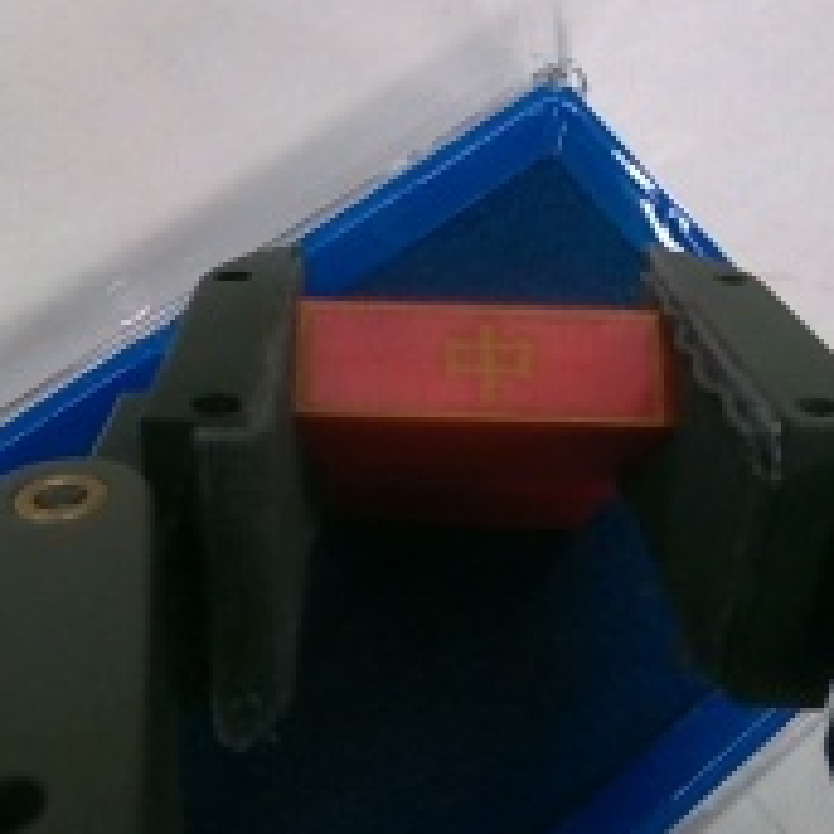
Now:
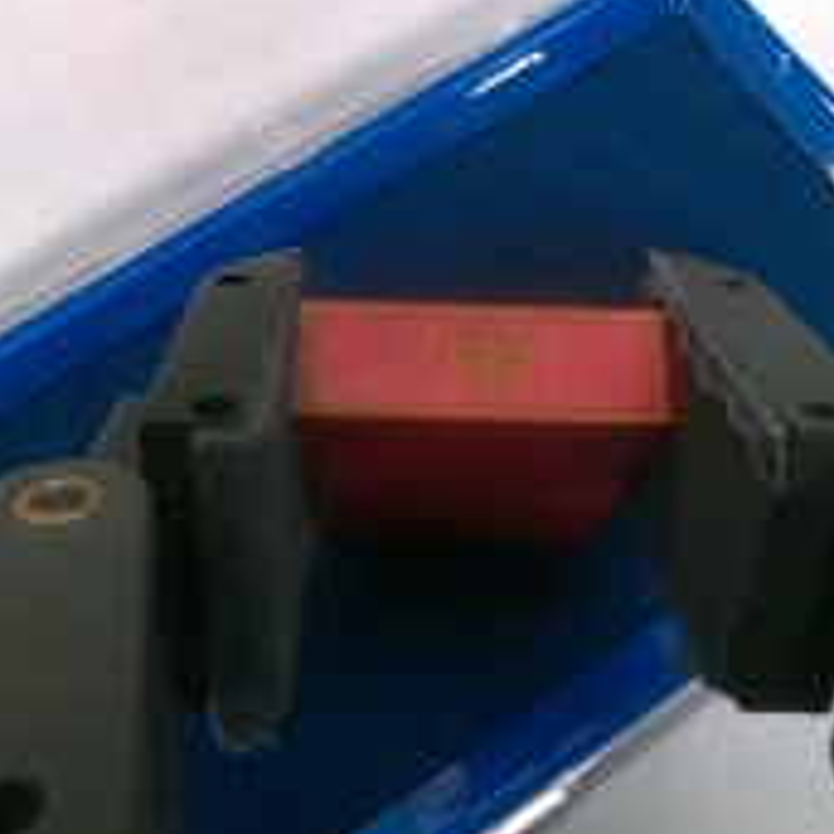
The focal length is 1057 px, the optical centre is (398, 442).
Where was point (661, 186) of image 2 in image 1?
hidden
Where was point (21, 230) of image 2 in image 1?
out of view
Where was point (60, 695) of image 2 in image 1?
on the gripper
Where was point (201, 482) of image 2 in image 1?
on the gripper
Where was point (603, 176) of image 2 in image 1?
hidden
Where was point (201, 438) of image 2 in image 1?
on the gripper
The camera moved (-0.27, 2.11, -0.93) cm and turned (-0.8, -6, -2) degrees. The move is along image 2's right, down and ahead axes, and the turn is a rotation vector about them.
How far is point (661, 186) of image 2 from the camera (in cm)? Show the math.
In image 1: hidden, so can't triangulate
Depth ≈ 14.2 cm
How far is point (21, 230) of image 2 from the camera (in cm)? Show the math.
In image 1: out of view, so can't triangulate
Depth ≈ 15.7 cm
